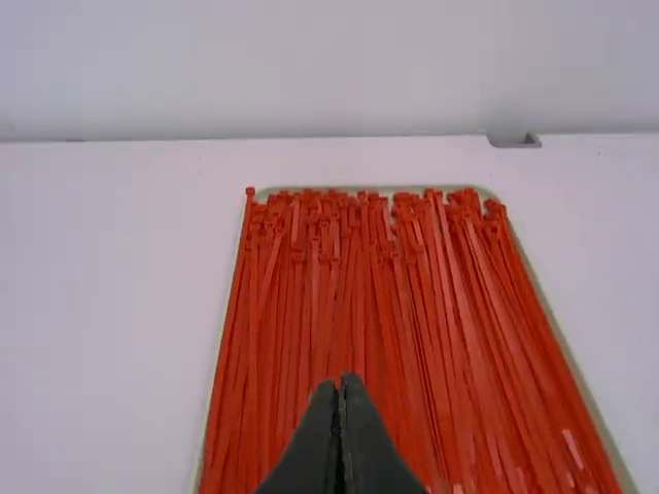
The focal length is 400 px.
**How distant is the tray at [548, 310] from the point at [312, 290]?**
About 7.6 in.

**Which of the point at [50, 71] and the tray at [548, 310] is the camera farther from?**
The point at [50, 71].

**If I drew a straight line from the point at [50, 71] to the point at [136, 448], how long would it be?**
About 17.5 in.

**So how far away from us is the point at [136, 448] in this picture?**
About 10.1 in.

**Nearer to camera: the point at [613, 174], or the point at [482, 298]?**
The point at [482, 298].

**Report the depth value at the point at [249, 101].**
About 19.7 in.

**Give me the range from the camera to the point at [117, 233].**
About 15.4 in.

